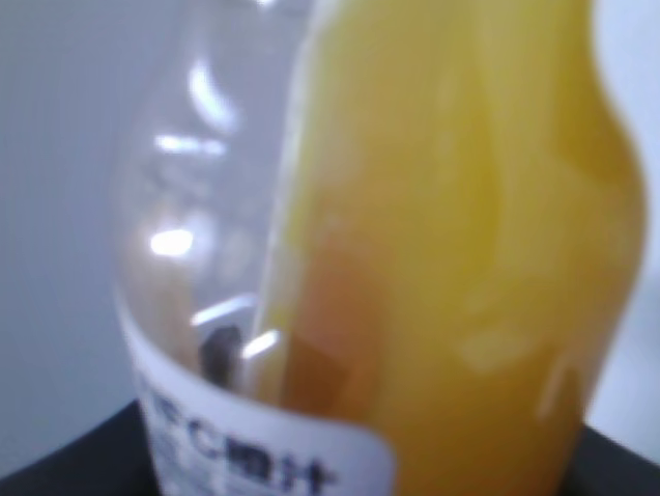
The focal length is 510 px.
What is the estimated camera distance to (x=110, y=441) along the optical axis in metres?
0.074

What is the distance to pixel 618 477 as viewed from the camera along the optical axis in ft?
0.213

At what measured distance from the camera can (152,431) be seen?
78 mm

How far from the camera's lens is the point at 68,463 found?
69 millimetres

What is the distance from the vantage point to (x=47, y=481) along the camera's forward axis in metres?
0.063

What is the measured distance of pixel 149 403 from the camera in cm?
8.6

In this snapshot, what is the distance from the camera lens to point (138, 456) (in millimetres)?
70

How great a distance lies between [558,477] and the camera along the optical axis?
6.6 cm
